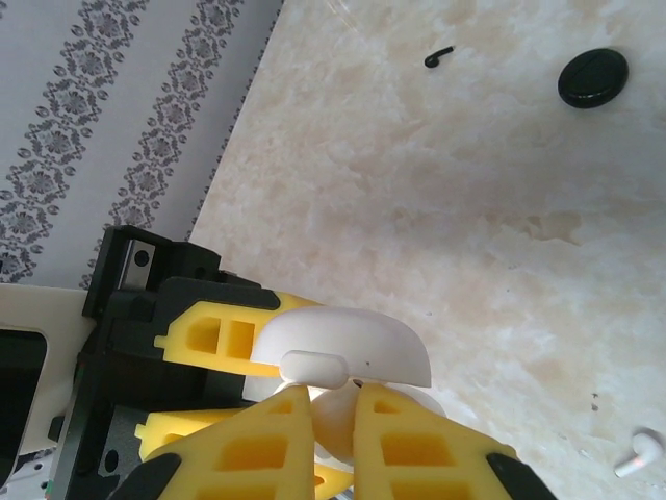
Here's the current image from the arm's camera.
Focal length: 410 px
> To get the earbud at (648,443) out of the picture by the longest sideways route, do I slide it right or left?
left
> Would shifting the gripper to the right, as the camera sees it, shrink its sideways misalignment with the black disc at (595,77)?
yes
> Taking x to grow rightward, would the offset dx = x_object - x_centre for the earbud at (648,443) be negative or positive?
positive
